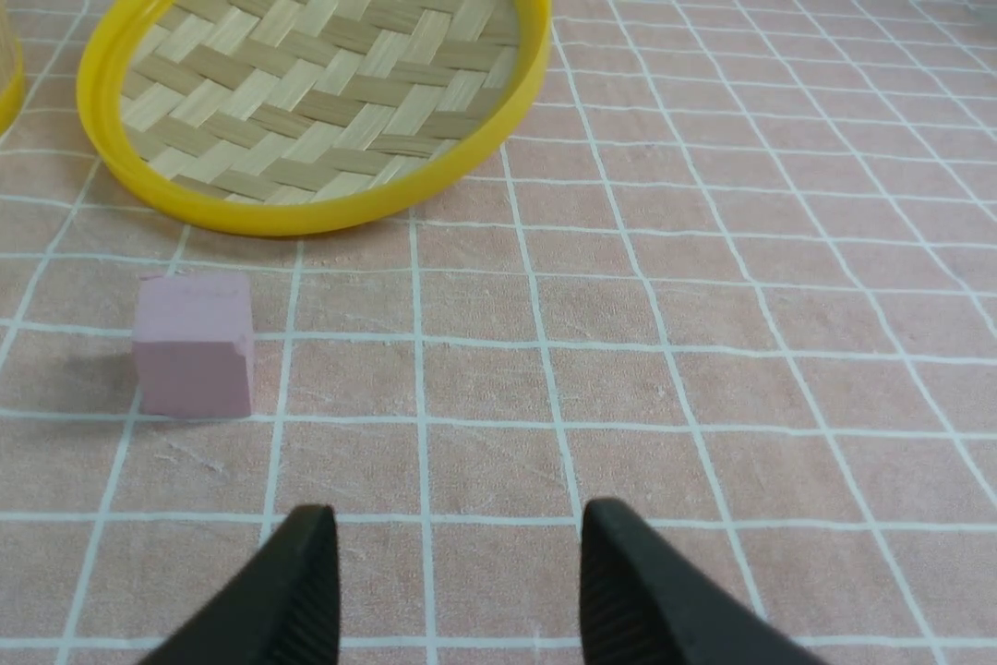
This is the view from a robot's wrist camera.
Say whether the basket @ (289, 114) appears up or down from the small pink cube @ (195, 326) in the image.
up
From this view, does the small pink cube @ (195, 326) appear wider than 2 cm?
yes
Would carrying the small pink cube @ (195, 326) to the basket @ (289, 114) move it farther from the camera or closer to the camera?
farther
